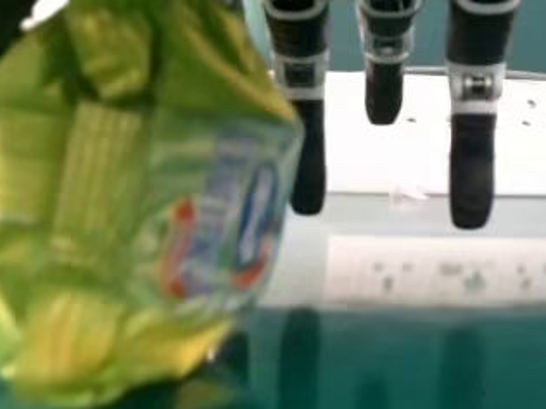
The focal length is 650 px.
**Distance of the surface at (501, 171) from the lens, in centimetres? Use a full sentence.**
The distance from the camera to the surface at (501, 171) comes out to 46.4 cm.

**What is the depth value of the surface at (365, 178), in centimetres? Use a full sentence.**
The estimated depth of the surface at (365, 178) from the camera is 46.7 cm.

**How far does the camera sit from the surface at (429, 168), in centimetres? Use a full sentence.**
The distance between the lens and the surface at (429, 168) is 46.7 cm.

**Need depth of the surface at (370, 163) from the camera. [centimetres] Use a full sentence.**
Measured from the camera, the surface at (370, 163) is 46.9 cm away.

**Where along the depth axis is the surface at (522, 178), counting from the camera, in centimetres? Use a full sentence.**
The estimated depth of the surface at (522, 178) from the camera is 46.6 cm.

